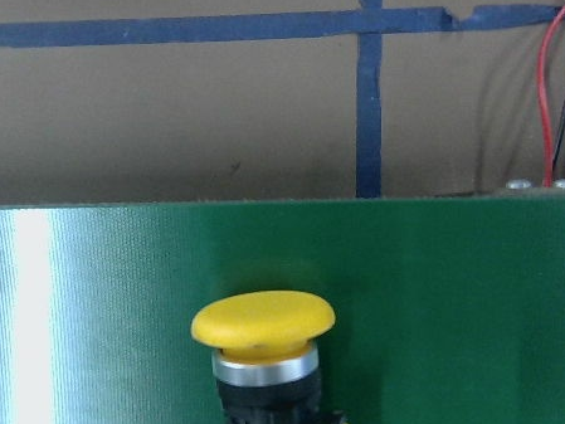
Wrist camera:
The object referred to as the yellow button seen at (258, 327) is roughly 4.0 centimeters long.
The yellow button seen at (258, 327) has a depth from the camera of 16.0 centimeters.
